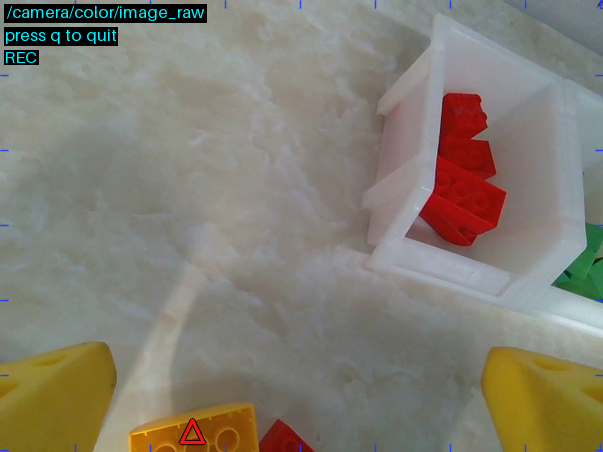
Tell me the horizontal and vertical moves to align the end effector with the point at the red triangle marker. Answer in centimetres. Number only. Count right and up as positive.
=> [-6, -11]
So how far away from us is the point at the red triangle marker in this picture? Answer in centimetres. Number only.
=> 19
